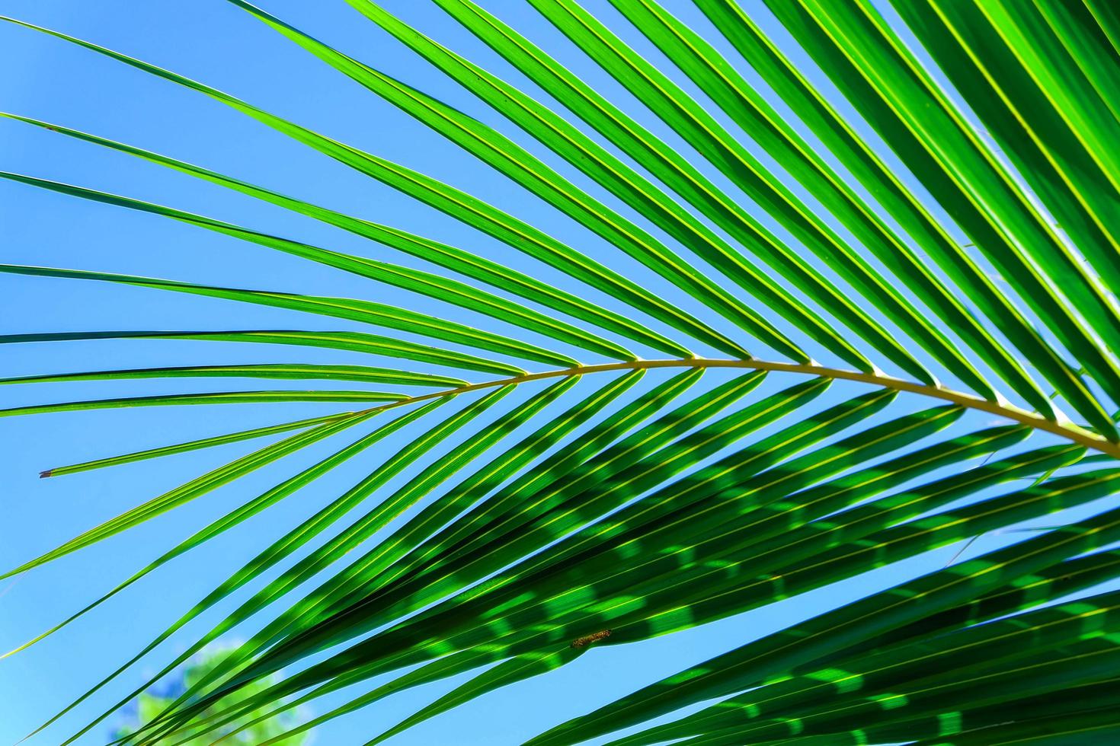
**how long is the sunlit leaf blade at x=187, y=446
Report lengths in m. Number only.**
0.260

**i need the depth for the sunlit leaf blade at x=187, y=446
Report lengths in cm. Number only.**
96.9

